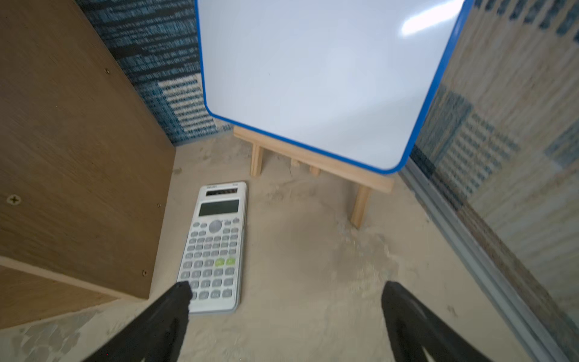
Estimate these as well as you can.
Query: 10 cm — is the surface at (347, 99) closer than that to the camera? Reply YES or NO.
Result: NO
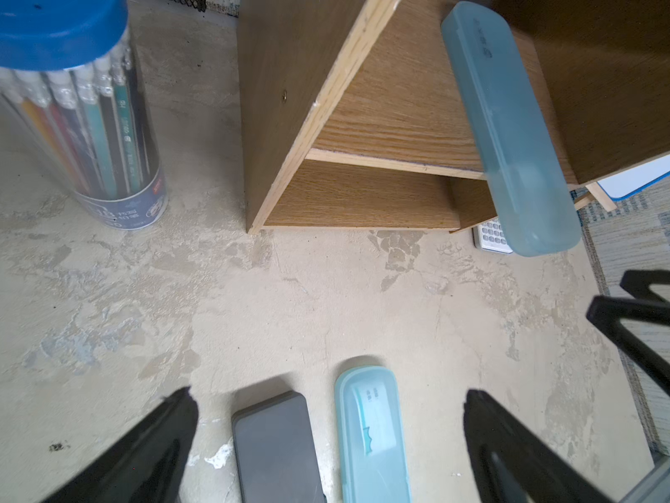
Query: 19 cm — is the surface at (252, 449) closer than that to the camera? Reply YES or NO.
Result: NO
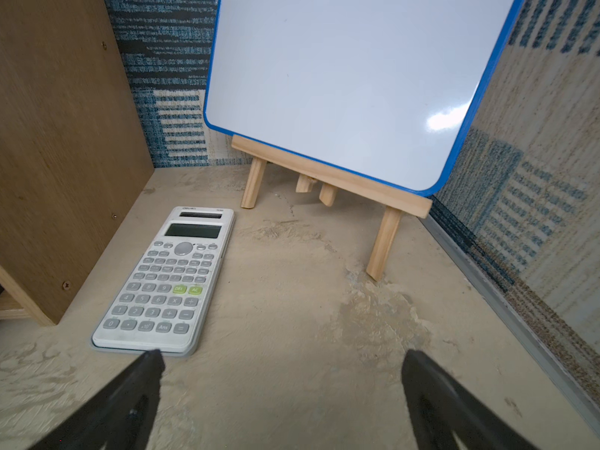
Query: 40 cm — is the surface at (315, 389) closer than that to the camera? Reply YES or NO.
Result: YES
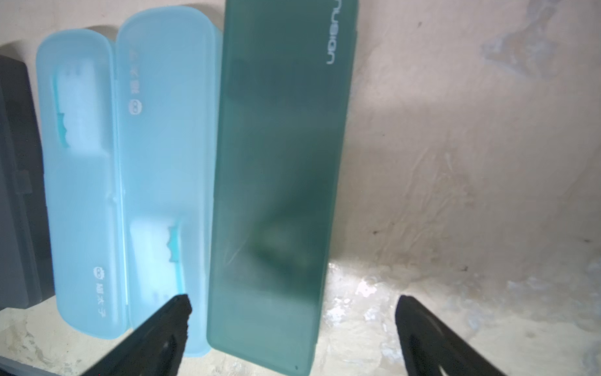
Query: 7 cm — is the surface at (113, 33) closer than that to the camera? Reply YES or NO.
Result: NO
